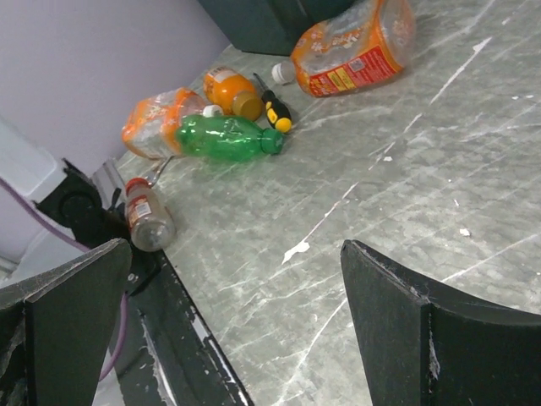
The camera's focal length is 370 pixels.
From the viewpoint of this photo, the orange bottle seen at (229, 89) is 546 mm away.
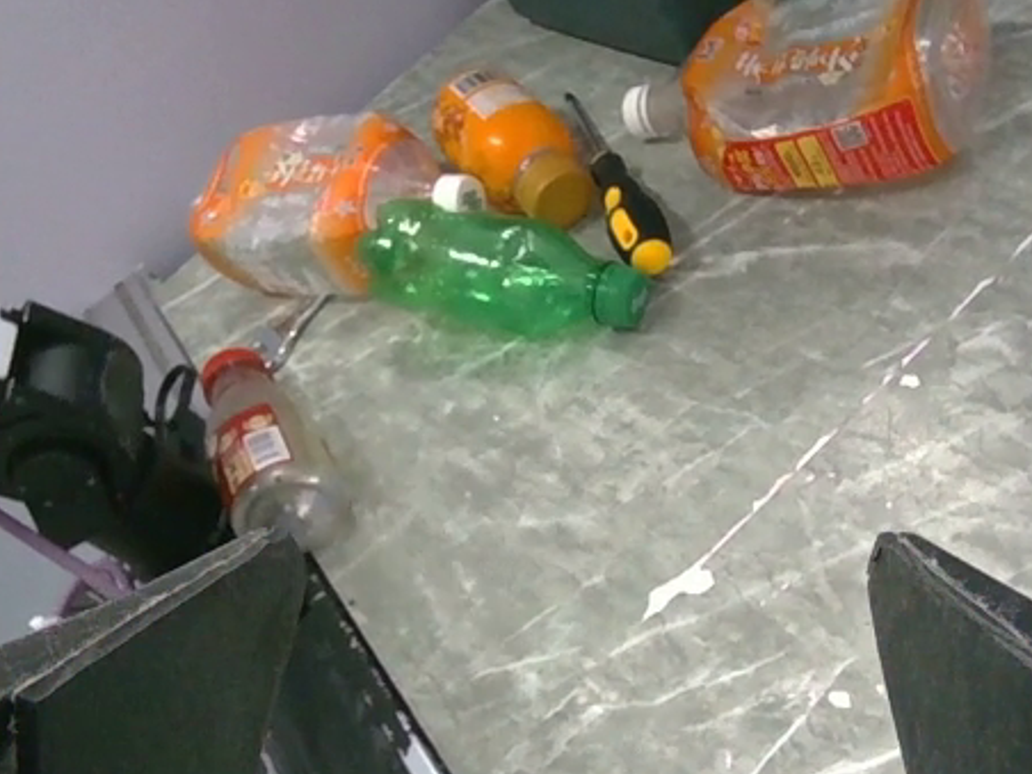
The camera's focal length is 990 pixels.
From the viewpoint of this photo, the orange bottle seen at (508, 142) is 559 mm away.
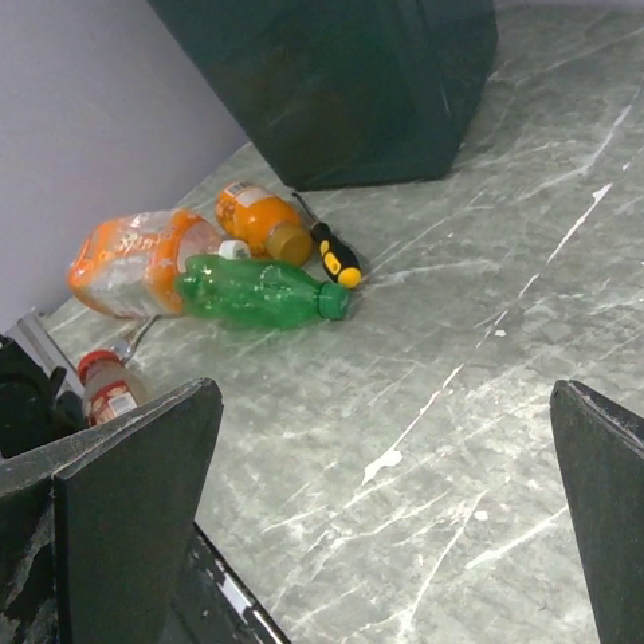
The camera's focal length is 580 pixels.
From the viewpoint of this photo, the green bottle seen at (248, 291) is 521 mm away.
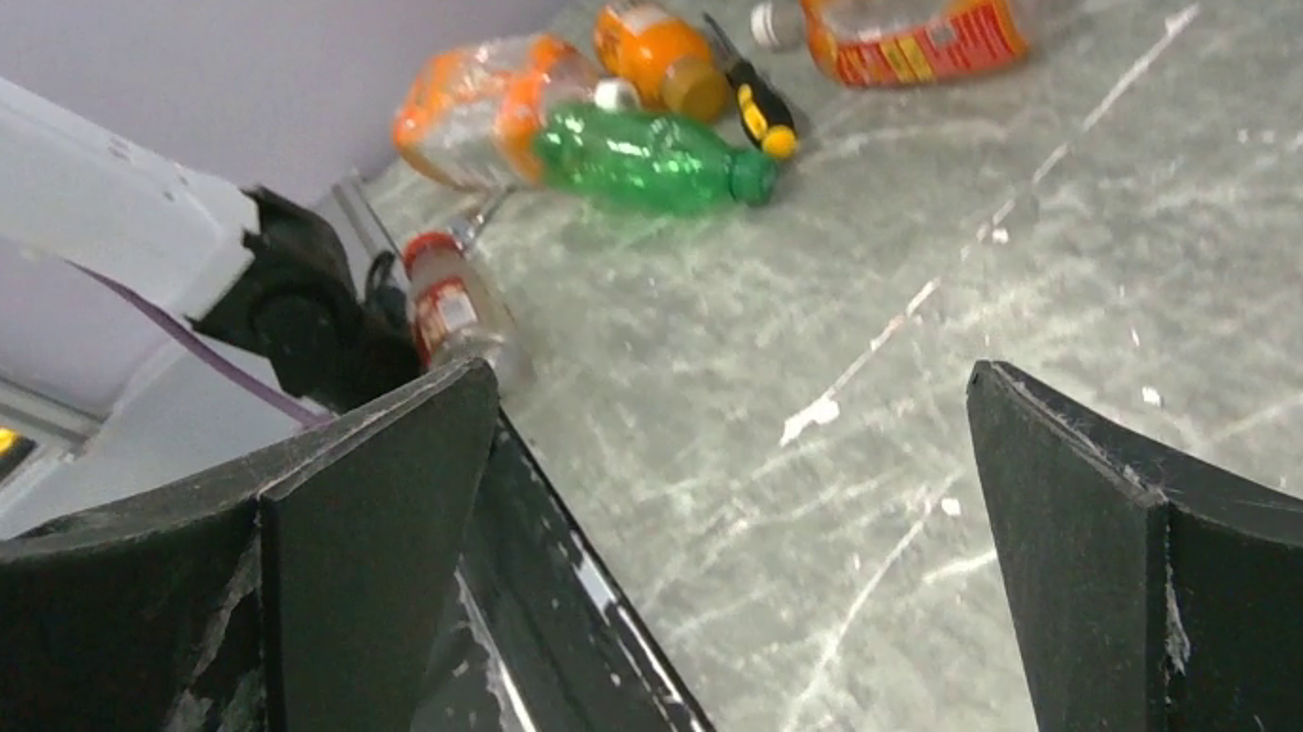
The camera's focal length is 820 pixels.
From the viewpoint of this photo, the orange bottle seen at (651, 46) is 558 mm away.
